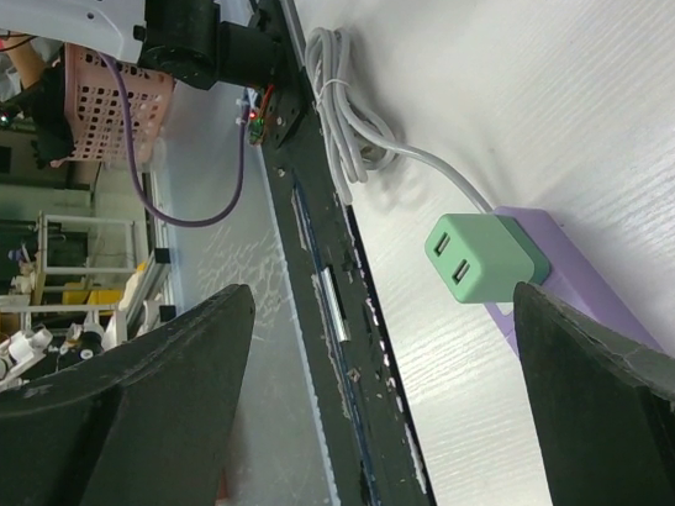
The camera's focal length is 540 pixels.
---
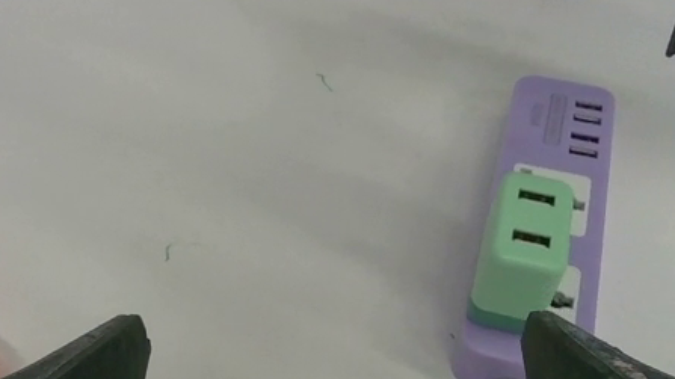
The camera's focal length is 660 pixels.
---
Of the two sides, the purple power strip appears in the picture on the right.
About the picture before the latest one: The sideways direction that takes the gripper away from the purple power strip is left.
